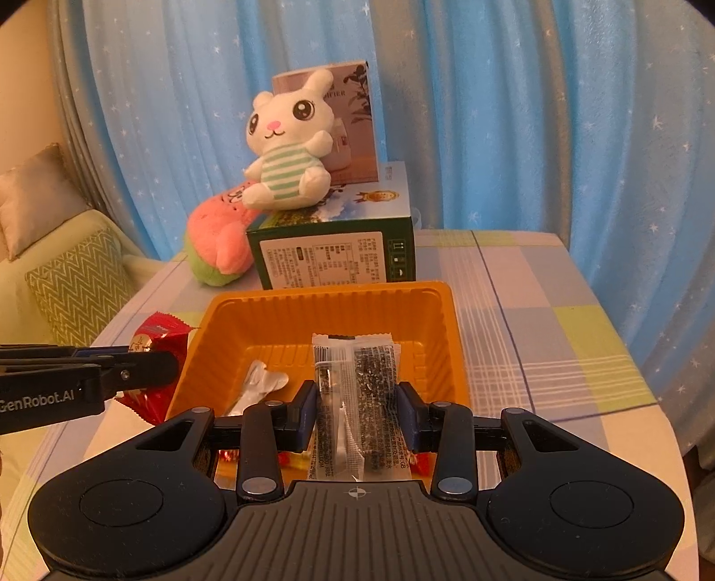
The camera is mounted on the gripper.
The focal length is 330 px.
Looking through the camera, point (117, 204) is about 108.1 centimeters away.
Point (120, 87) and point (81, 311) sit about 80.5 centimeters from each other.
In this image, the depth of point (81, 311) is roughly 87.0 centimeters.
